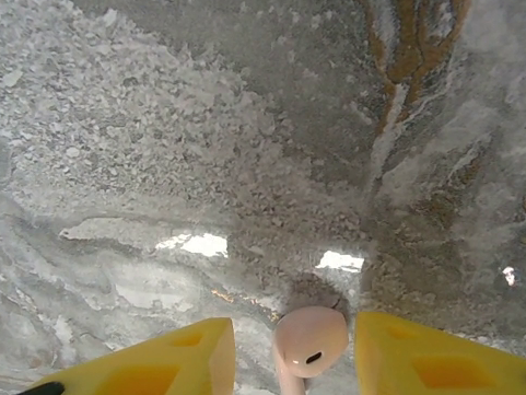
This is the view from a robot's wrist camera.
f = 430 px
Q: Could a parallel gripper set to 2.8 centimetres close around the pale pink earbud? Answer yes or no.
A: yes
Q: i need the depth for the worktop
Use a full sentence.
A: From the lens, the worktop is about 8.3 centimetres away.
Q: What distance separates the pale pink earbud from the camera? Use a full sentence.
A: The depth of the pale pink earbud is 9.1 centimetres.
